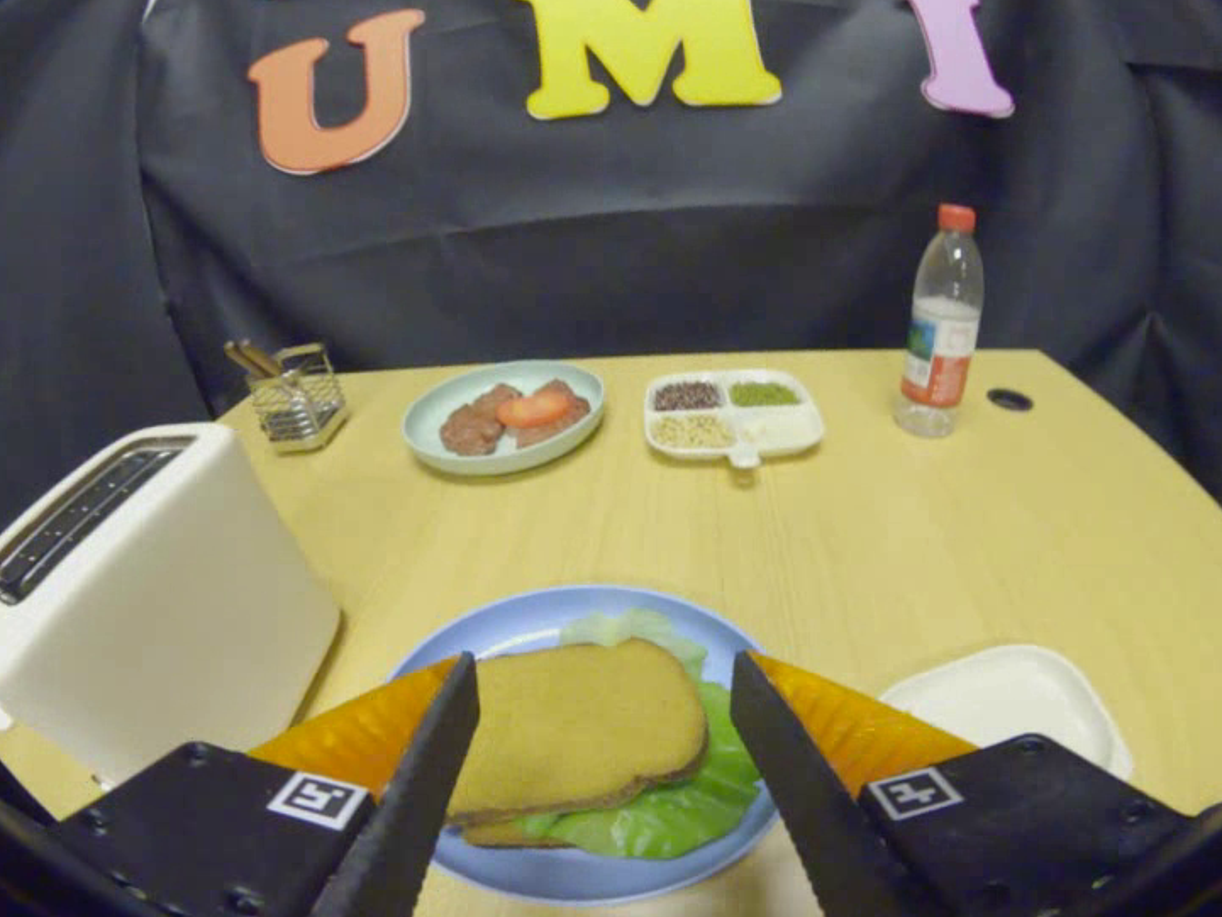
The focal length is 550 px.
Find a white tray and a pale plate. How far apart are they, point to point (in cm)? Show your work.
White tray: pixel (773, 429), depth ≈ 46.2 cm
Pale plate: pixel (524, 375), depth ≈ 60.5 cm
Difference in the image plane ≈ 25.0 cm
Depth difference = 60.5 − 46.2 = 14.3 cm
Distance = √(difference in the image plane² + depth difference²) = √(25.0² + 14.3²) = 28.8 cm
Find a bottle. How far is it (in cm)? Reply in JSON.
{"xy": [946, 290], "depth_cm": 38.0}
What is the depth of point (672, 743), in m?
0.184
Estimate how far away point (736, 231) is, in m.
0.706
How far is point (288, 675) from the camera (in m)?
0.220
